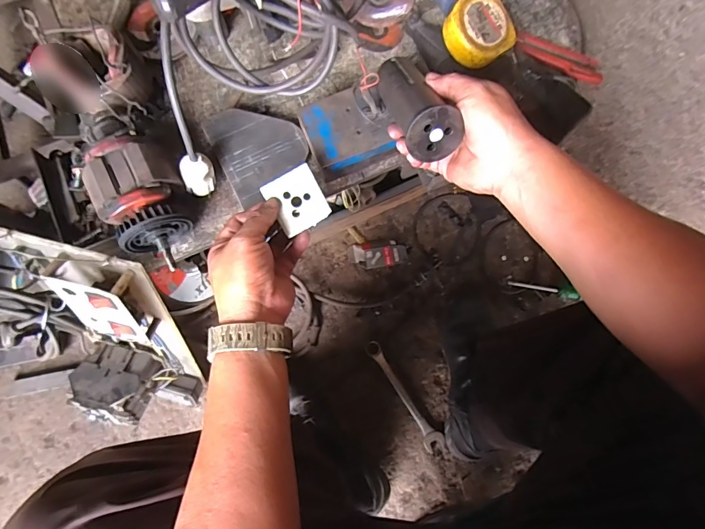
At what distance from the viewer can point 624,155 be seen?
0.84 metres

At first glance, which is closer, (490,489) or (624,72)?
(490,489)

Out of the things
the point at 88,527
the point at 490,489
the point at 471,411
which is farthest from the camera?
the point at 490,489

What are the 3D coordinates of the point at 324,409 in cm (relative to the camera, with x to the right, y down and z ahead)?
(-5.0, 25.7, 74.8)

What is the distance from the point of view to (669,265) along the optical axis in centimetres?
29.5

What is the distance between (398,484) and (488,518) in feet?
1.01

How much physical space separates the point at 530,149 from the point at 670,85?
2.512 feet

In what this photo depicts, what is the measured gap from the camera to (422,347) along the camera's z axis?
78.2cm

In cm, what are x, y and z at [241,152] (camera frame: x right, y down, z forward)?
(-13.4, -13.5, 50.8)

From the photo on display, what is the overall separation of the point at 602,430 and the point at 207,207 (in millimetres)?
516

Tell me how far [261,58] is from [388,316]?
1.552 feet

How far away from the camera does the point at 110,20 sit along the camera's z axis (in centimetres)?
54.0

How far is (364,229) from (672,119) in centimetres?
66.0

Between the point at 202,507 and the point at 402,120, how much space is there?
36.8cm

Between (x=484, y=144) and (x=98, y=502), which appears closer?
(x=98, y=502)

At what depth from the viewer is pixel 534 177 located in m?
0.36

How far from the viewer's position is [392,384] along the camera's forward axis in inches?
29.82

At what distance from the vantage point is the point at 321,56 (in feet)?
1.33

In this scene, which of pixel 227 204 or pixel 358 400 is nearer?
pixel 227 204

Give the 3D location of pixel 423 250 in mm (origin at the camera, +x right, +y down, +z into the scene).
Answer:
(136, -27, 812)

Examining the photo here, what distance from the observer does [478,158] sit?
0.38 meters

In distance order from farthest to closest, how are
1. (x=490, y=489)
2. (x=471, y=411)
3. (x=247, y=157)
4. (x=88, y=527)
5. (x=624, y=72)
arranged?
1. (x=624, y=72)
2. (x=490, y=489)
3. (x=471, y=411)
4. (x=247, y=157)
5. (x=88, y=527)

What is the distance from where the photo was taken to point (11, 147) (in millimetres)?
818
